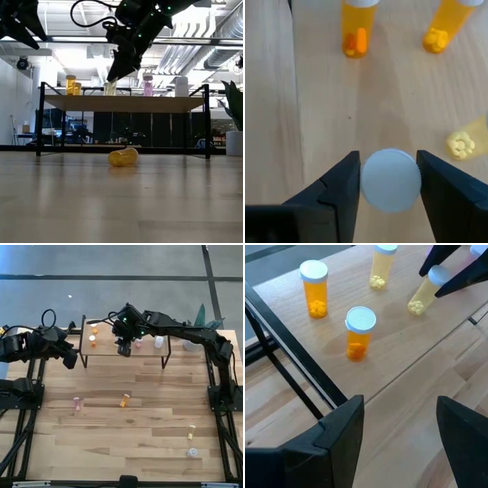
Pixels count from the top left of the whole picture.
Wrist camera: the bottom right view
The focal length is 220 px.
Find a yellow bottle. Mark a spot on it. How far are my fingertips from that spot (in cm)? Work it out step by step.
Where the fingertips would meet: pixel (405, 406), depth ≈ 11.0 cm
Yellow bottle: pixel (422, 293), depth ≈ 26.2 cm
Ahead = object depth - fingertip depth = 26.2 - 11.0 = 15.2 cm
Right of the fingertips ≈ 3.5 cm
Down from the fingertips ≈ -10.8 cm
Distance = √(ahead² + right² + down²) = √(15.2² + 3.5² + (-10.8)²) = 19.0 cm
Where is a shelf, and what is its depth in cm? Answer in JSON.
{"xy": [397, 339], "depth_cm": 26.3}
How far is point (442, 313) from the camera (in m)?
0.297
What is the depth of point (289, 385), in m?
0.363
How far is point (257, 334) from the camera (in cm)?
32.6
